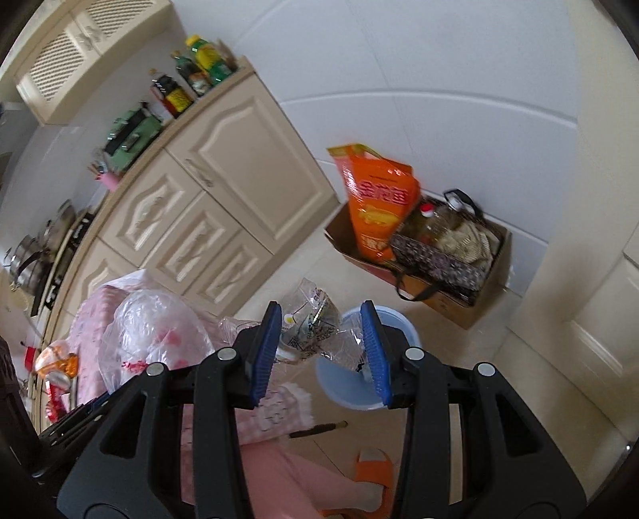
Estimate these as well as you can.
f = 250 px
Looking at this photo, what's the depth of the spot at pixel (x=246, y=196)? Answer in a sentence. From where the picture was taken, the spot at pixel (x=246, y=196) is about 92 cm away.
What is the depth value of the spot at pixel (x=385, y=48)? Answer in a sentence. The distance from the camera to the spot at pixel (x=385, y=48) comes out to 34 cm.
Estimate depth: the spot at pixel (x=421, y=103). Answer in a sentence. The distance from the camera to the spot at pixel (x=421, y=103) is 40 cm.
